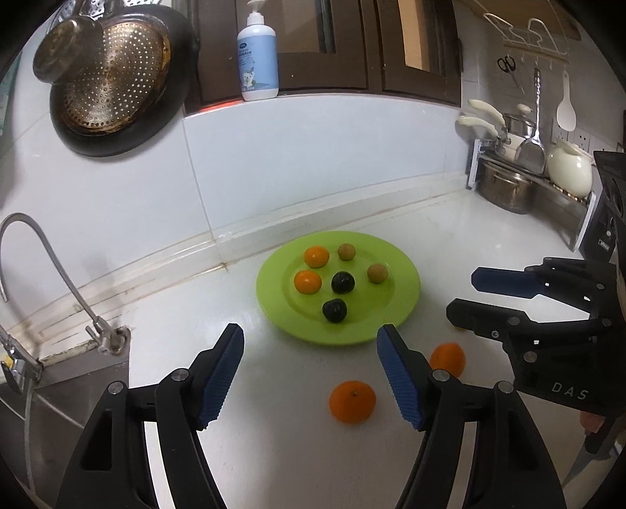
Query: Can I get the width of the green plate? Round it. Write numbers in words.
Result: nine inches
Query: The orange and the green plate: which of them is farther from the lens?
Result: the green plate
